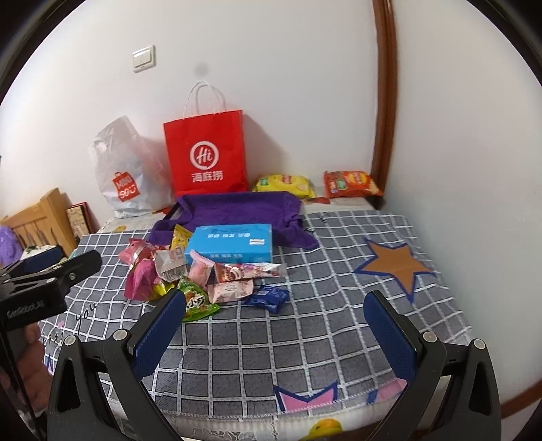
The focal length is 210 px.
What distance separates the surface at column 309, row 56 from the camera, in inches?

~18.7in

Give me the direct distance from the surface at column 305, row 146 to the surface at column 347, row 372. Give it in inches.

~25.5in

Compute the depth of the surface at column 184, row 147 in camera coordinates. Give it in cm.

~52.8cm

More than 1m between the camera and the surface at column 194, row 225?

No

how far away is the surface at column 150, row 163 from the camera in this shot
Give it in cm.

~53.2cm

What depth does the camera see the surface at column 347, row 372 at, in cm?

~21.3cm

